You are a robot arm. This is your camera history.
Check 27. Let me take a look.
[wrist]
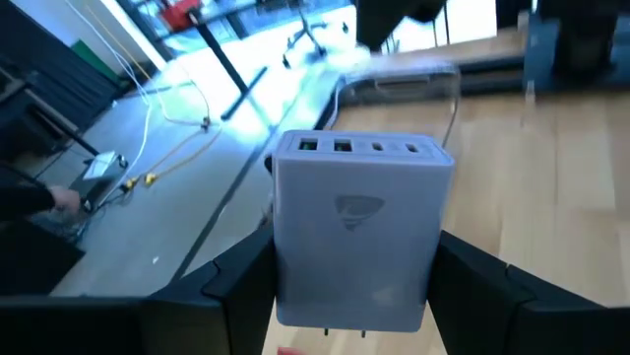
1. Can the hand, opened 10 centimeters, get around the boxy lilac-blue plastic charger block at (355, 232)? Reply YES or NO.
YES.
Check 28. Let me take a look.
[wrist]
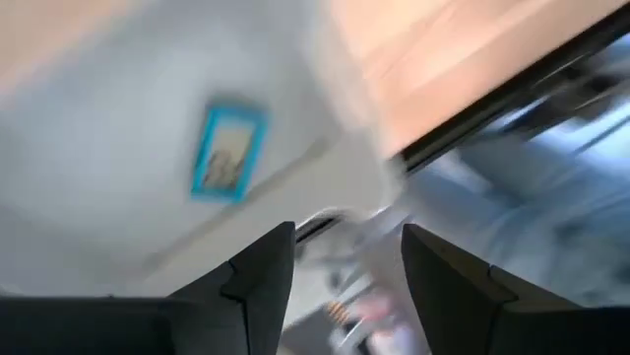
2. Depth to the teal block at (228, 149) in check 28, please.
20.6 centimeters.
